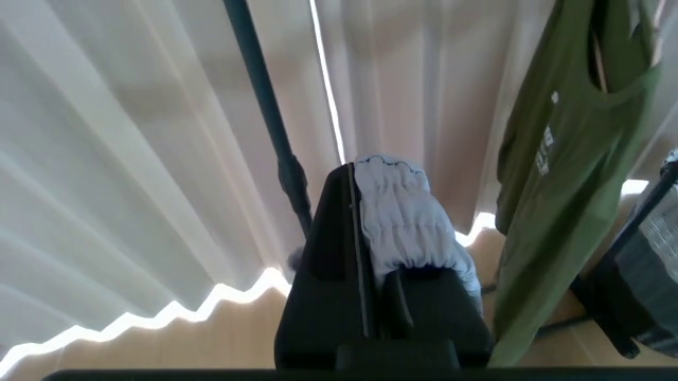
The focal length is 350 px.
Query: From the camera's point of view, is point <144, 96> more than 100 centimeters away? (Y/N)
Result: N.
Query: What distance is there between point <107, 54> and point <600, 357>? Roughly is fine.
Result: Roughly 135 centimeters.
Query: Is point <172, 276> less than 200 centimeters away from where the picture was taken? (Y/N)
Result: Y.
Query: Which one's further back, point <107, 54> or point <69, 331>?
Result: Point <69, 331>.
